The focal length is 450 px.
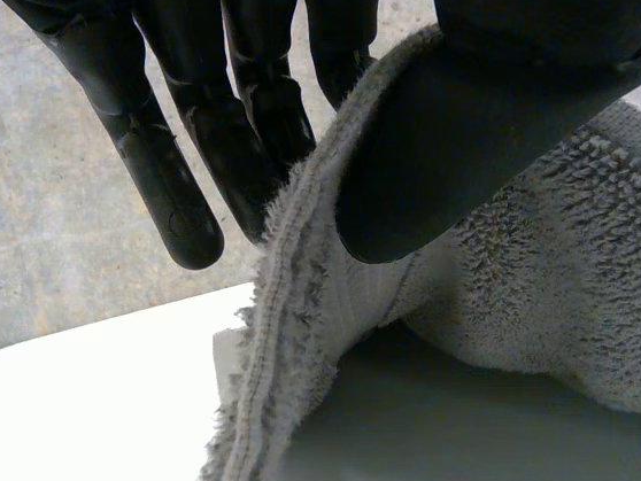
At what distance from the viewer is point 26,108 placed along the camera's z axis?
57.4 centimetres

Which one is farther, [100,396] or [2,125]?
[2,125]

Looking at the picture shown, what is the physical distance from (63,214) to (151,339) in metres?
0.24

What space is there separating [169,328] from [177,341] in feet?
0.20

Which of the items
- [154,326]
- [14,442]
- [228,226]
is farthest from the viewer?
[228,226]

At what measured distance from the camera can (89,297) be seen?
0.62 m

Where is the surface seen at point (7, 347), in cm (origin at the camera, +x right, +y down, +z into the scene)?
(-41.5, 14.2, 59.2)

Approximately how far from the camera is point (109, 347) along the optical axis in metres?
0.49

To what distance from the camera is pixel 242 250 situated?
0.67 m

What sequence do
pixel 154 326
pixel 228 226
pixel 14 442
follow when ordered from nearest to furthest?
pixel 14 442 → pixel 154 326 → pixel 228 226

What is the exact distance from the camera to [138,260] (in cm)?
63.0

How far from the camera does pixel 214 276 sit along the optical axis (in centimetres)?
65.9

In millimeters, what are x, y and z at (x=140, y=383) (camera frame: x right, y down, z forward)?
(-150, 120, 371)

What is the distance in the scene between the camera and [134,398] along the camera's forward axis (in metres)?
0.35

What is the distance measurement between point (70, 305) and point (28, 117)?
9.87 inches

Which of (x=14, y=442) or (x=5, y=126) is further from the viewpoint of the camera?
(x=5, y=126)

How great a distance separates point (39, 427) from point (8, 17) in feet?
1.65

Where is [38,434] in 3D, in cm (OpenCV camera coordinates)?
(-20.4, 14.1, 32.1)

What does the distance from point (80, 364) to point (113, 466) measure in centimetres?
23.4

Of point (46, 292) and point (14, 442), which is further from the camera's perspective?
point (46, 292)

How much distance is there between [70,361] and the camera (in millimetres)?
474

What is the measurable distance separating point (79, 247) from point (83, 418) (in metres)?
0.34

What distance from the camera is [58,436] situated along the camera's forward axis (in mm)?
310
